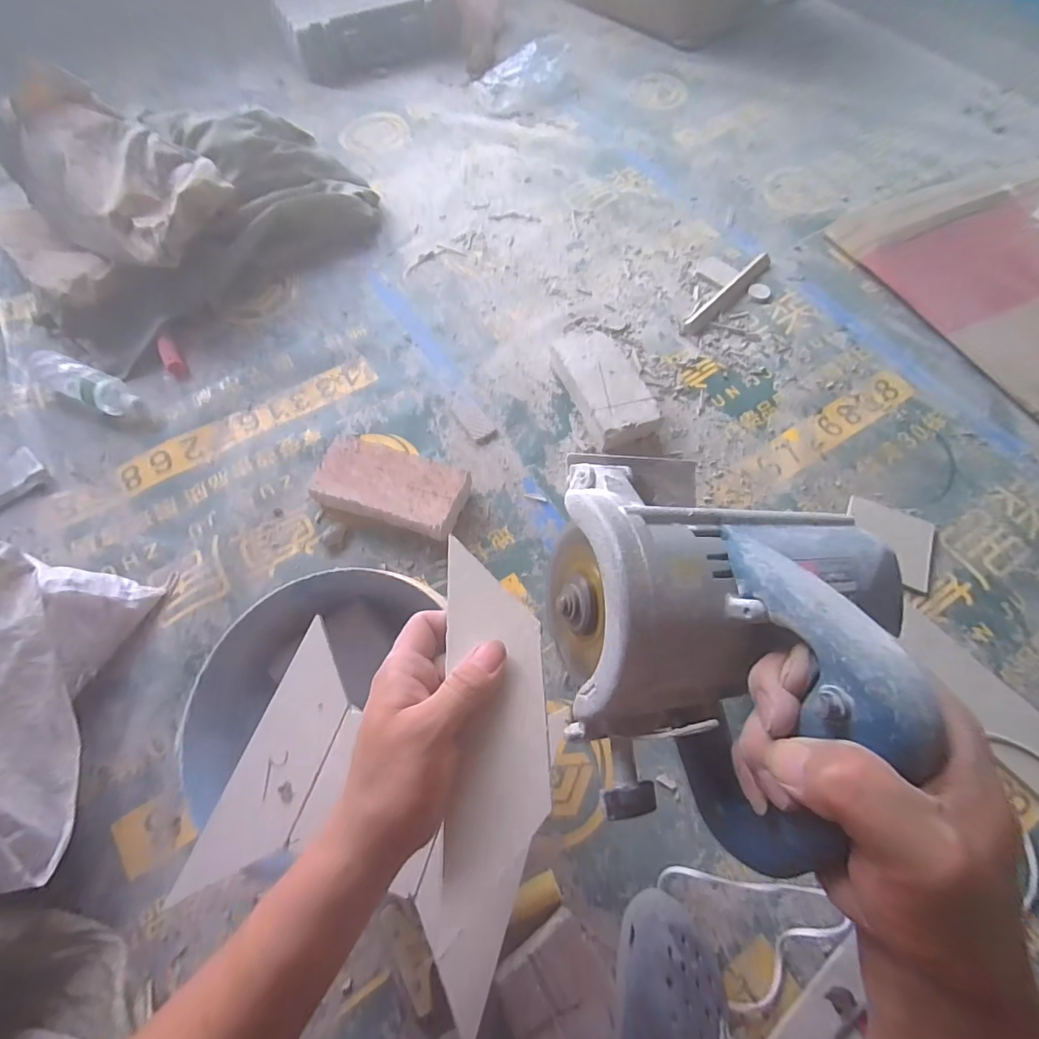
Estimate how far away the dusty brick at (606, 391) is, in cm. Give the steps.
Edges: (575, 331), (642, 453)
Physical size ≈ 23.1 cm
Size in the image = sqrt((642 - 575)^2 + (453 - 331)^2) = 139 px
Focal length ≈ 480 px
Distance from the camera = focal length * physical size / size in the image = 480 * 23.1 / 139 = 79.8 cm
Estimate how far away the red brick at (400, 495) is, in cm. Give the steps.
Edges: (318, 468), (461, 511)
Physical size ≈ 22.3 cm
Size in the image = sqrt((461 - 318)^2 + (511 - 468)^2) = 149 px
Distance from the camera = focal length * physical size / size in the image = 480 * 22.3 / 149 = 71.8 cm
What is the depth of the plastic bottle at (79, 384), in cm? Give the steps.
Edges: (29, 360), (143, 411)
Physical size ≈ 20.7 cm
Size in the image = sqrt((143 - 29)^2 + (411 - 360)^2) = 125 px
Distance from the camera = focal length * physical size / size in the image = 480 * 20.7 / 125 = 79.5 cm
